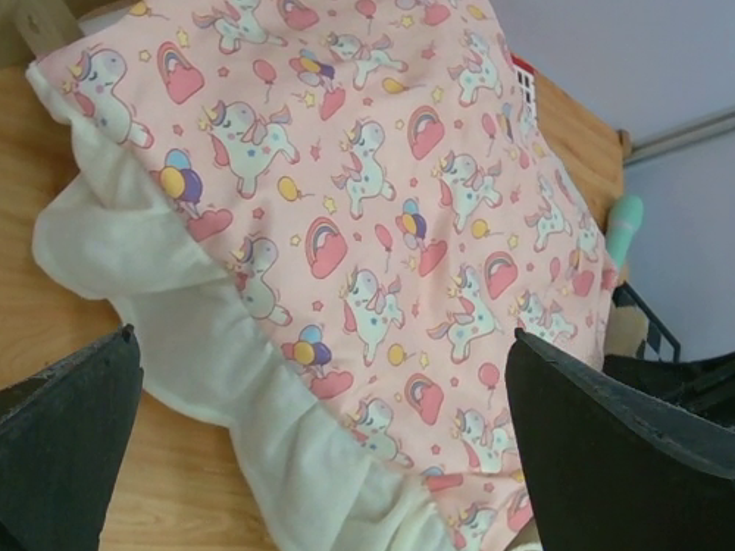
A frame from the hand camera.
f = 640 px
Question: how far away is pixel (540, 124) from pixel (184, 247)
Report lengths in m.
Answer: 0.668 metres.

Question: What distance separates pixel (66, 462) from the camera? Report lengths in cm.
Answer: 10.3 centimetres.

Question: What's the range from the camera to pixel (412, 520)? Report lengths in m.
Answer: 0.385 metres.

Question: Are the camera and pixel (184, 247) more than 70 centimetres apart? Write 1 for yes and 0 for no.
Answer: 0

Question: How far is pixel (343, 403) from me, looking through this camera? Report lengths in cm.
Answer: 35.9 centimetres.

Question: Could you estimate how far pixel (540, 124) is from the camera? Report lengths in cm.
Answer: 87.5 centimetres.

